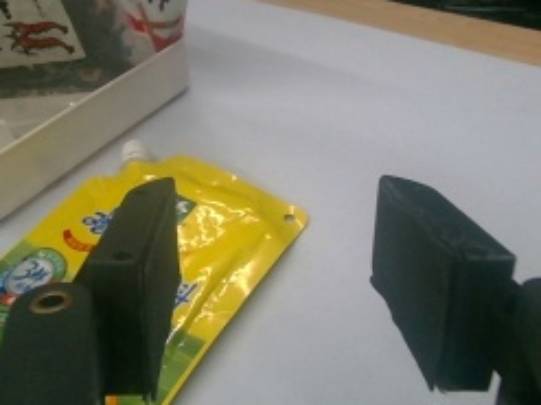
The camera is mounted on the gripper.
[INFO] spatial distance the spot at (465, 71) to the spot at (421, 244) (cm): 34.5
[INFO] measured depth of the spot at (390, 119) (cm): 35.0
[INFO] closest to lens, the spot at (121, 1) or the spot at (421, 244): spot at (421, 244)
